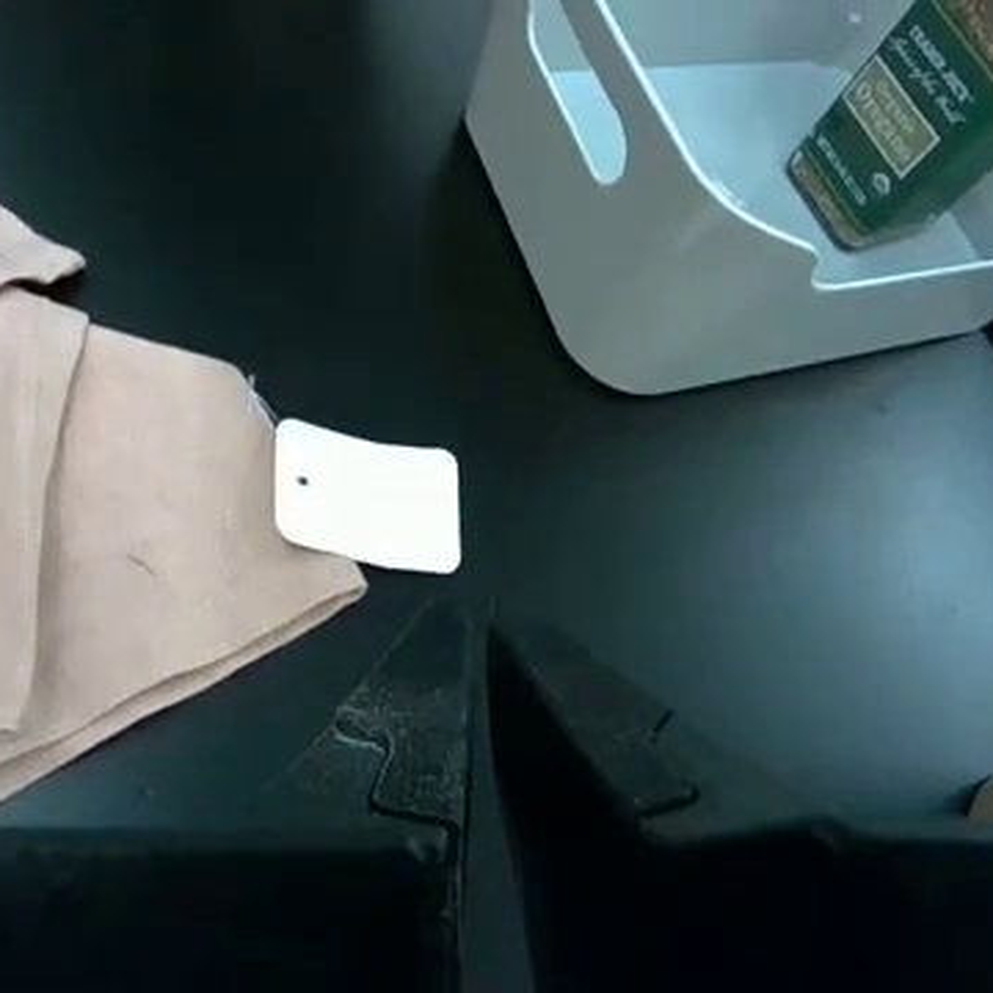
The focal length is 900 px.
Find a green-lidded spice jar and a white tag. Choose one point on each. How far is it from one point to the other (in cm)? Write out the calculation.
Green-lidded spice jar: at (980, 64), depth ≈ 24.5 cm
White tag: at (362, 492), depth ≈ 22.5 cm
Offset across the image ≈ 20.6 cm
Depth offset = 24.5 - 22.5 = 2.0 cm
Total distance = √(offset across the image² + depth offset²) = √(20.6² + 2.0²) = 20.7 cm
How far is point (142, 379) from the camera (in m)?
0.218
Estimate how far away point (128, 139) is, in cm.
25.6
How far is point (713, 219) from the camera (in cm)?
19.1
